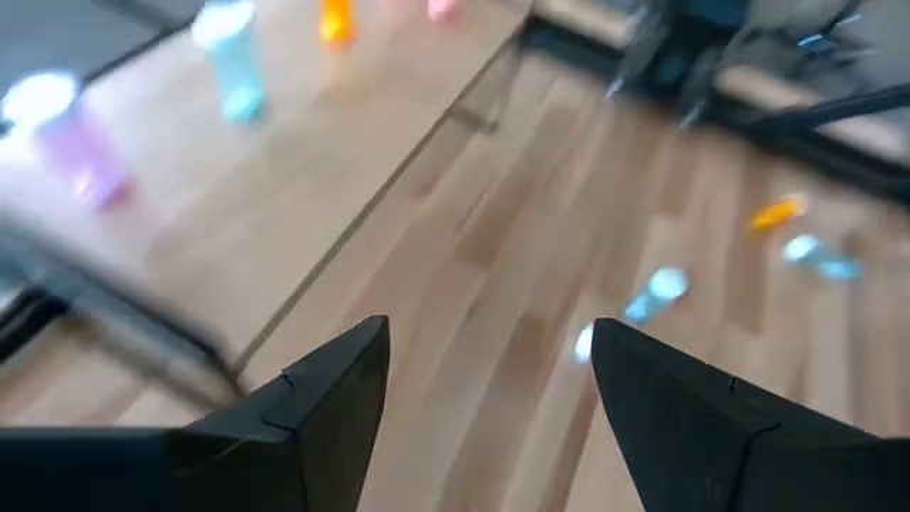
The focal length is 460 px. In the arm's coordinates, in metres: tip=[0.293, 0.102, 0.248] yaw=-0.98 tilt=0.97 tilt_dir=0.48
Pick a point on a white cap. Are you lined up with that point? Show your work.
White cap: pixel (39, 98)
Going straight down, the gripper lands at: (416, 498)
Offset right in the image ≈ -0.185 m
Offset up in the image ≈ 0.123 m
Image right, in the arm's axes = (cos(yaw), sin(yaw)) = (cos(-0.98), sin(-0.98)) = (0.557, -0.830)
Image up, in the arm's axes = (-sin(yaw), cos(yaw)) = (0.830, 0.557)
Move = offset right × image right + offset up × image up = -0.185 × (0.557, -0.830) + 0.123 × (0.830, 0.557) = (-0.001, 0.222) m
Goal = tip + move = (0.293, 0.102) + (-0.001, 0.222) = (0.292, 0.324) m
Distance to move = √((-0.001)² + 0.222²) = 0.222 m
Lined up (within 0.02 m)? 0.222 ≥ 0.02, so no
